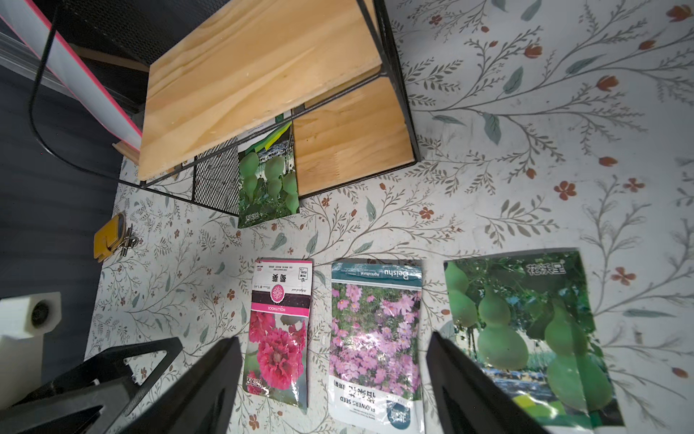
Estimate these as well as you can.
1. Tool tip moves 50 centimeters along its heading. Still short of the pink-flower bag located at x=280, y=293 afterwards? True or false?
False.
2. Tool tip moves 30 centimeters along its heading. Still short of the light wooden board located at x=271, y=53 afterwards? True or false?
False.
3. What lateral offset separates the light wooden board located at x=271, y=53 from the gripper's fingertips?
Left 5.8 centimeters.
4. Which direction along the image's vertical axis must the gripper shift to point at the light wooden board located at x=271, y=53?
Up.
5. How far should the hand move laterally to line up with the pink-flower bag located at x=280, y=293?
Left 8.4 centimeters.
